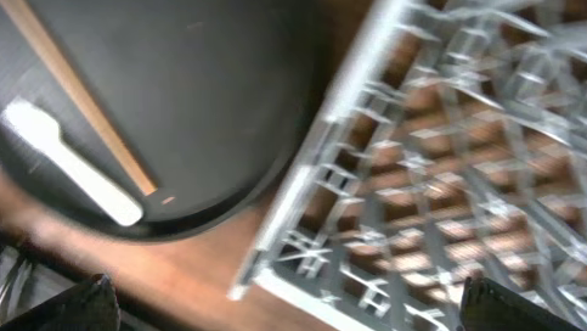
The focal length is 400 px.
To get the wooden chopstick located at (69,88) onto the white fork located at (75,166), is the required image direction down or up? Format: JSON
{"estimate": "down"}
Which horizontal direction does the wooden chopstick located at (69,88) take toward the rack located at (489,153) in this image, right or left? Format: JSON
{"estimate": "right"}
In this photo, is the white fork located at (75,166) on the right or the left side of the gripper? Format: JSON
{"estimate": "left"}
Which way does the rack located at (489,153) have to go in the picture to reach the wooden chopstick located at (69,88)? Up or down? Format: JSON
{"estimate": "up"}
